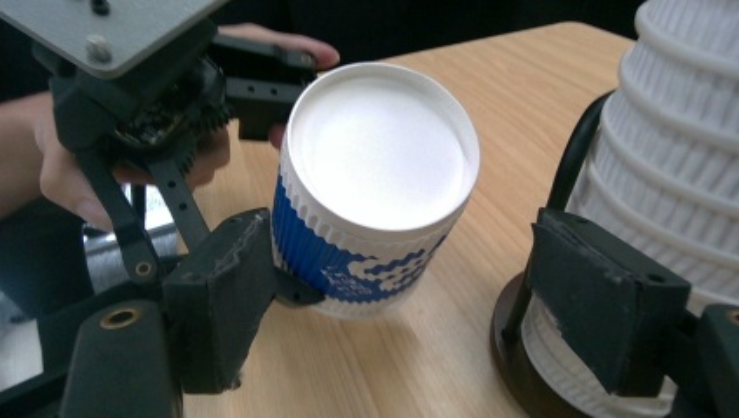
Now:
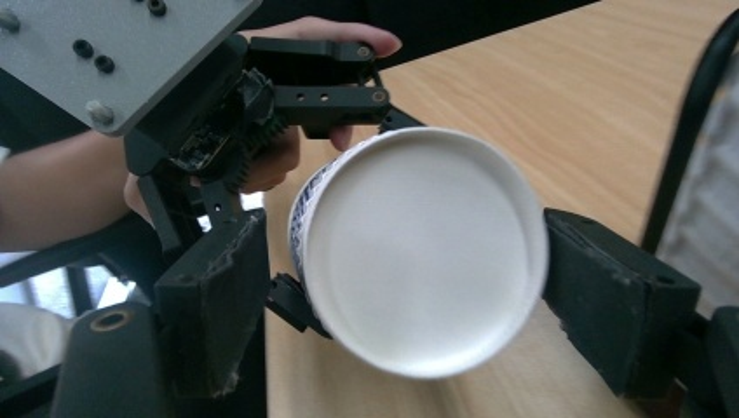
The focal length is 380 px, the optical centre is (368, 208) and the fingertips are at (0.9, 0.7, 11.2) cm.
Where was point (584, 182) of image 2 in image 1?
[484, 205]
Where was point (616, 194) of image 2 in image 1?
[508, 217]
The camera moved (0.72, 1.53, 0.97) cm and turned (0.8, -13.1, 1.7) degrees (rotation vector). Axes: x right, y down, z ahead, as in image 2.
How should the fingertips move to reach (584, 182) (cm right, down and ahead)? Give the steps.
Same point in image 1: (484, 205)
Lens distortion: small
Without the rotation = (484, 205) rotated by (-0.8, 13.1, -1.7) degrees = (588, 205)
Parallax in y = 205 - 182 = 23 px
Pixels from centre = 205 - 208 = -3 px
Depth = (focal length · move down - pixels from centre · move ahead) / parallax = (380 · 1.53 - (-3) · 0.97) / 23 = (581.4 - (-2.91)) / 23 = 584.31 / 23 = 25.4 cm
Right of the camera = (x - centre x) · depth / focal length = (584 - 368) · 25.4 / 380 = 14.4 cm
Down from the camera = (y - centre y) · depth / focal length = (182 - 208) · 25.4 / 380 = -1.7 cm
From the fingertips = (right, down, depth) - fingertips = (14.4, -1.7, 25.4) - (0.9, 0.7, 11.2) = (13.5, -2.4, 14.2) cm
Would closing now pinch that exact spot? no
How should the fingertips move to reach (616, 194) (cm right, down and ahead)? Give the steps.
Same point in image 1: (508, 217)
Lens distortion: small
Without the rotation = (508, 217) rotated by (-0.8, 13.1, -1.7) degrees = (618, 218)
Parallax in y = 218 - 194 = 24 px
Pixels from centre = 218 - 208 = 10 px
Depth = (focal length · move down - pixels from centre · move ahead) / parallax = (380 · 1.53 - 10 · 0.97) / 24 = (581.4 - 9.7) / 24 = 571.7 / 24 = 23.8 cm
Right of the camera = (x - centre x) · depth / focal length = (616 - 368) · 23.8 / 380 = 15.5 cm
Down from the camera = (y - centre y) · depth / focal length = (194 - 208) · 23.8 / 380 = -0.9 cm
From the fingertips = (right, down, depth) - fingertips = (15.5, -0.9, 23.8) - (0.9, 0.7, 11.2) = (14.6, -1.6, 12.6) cm
Would closing now pinch that exact spot? no
